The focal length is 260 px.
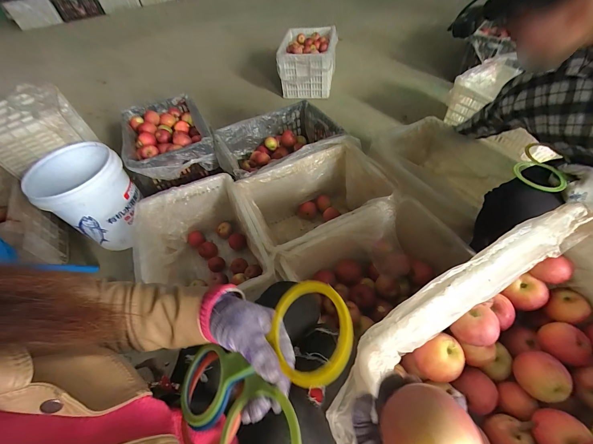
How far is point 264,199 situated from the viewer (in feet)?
3.34

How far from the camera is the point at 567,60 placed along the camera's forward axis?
554 millimetres

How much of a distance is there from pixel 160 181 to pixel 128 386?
1.05 metres

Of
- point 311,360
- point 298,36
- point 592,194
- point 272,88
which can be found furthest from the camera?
point 272,88

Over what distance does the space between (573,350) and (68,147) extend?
158.1cm

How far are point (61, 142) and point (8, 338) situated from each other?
1.22 metres

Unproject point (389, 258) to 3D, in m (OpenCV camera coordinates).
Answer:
(0.301, 0.117, 0.848)

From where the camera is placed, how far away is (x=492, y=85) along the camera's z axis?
50.86 inches

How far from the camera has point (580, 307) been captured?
0.47m

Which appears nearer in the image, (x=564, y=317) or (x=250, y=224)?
(x=564, y=317)

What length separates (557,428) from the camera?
15.84 inches

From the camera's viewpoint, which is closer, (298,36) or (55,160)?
(55,160)

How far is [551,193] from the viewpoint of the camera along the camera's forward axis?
1.786ft

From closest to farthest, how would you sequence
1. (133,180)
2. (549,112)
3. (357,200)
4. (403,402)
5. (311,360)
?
(403,402), (311,360), (549,112), (357,200), (133,180)

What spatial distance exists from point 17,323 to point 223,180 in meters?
0.82

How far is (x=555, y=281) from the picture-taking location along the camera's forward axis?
0.47 m

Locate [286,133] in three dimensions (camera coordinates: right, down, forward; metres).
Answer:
(-0.046, -0.399, 1.178)

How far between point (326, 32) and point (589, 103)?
1.32 meters

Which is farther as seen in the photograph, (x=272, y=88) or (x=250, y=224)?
(x=272, y=88)

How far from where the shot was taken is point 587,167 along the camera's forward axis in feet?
1.71

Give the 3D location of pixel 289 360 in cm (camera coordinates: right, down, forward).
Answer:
(-0.7, 13.8, 26.3)

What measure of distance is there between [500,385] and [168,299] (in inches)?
23.22

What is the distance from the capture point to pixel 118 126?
179.5 centimetres
